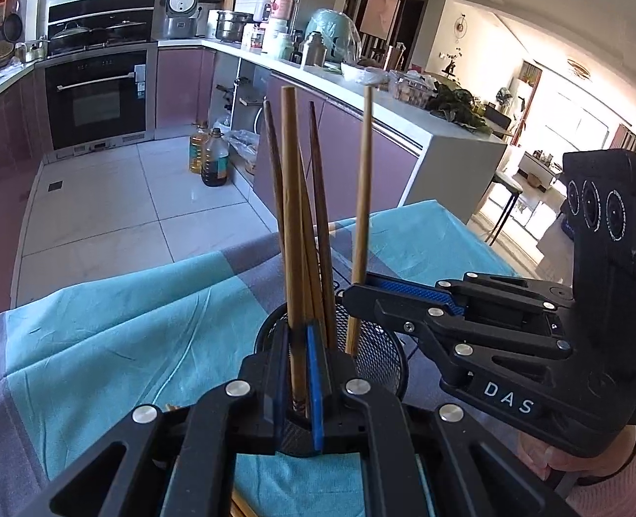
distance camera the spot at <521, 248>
Estimated at 2901mm.
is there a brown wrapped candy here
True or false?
false
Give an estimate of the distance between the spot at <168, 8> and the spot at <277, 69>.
Looks like 1514mm.
